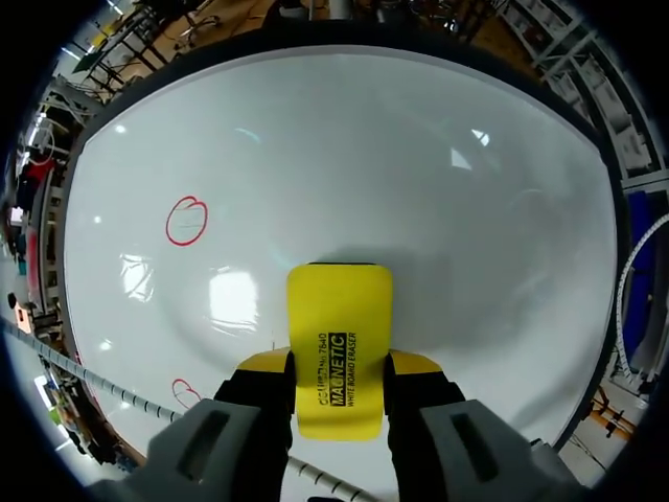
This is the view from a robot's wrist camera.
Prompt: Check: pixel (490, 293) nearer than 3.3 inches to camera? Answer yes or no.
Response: No.

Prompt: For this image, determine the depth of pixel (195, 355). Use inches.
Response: Approximately 5.1 inches.

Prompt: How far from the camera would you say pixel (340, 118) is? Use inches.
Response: Approximately 4.8 inches.

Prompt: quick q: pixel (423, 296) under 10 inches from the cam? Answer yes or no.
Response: Yes.

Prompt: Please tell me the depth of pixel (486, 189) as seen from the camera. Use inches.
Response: Approximately 4.7 inches.

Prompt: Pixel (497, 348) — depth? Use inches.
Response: Approximately 4.8 inches.

